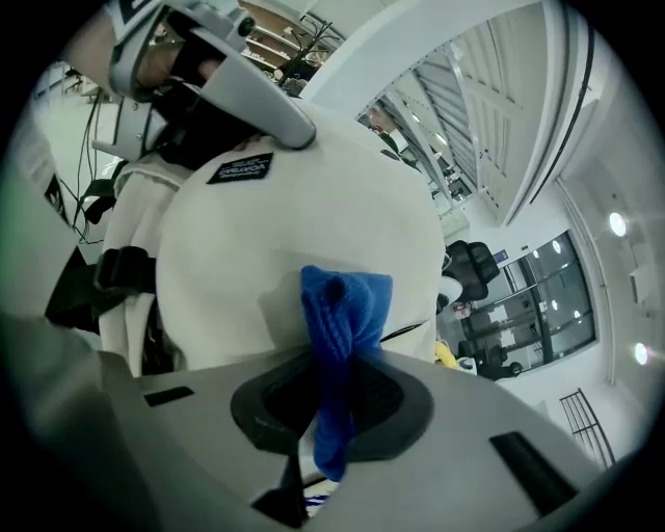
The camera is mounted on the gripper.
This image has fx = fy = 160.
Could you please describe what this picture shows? A fisheye view from a gripper shows a blue piece of fabric held between its jaws over a pale, smooth surface, with a bright indoor room and another grey gripper-like device in the background.
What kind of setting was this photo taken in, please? A bright indoor room with white walls.
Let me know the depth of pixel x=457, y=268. About 104.9 cm.
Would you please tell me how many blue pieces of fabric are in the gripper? There is one blue piece of fabric in the gripper.
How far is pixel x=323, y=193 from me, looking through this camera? Roughly 10.1 cm from the viewpoint.
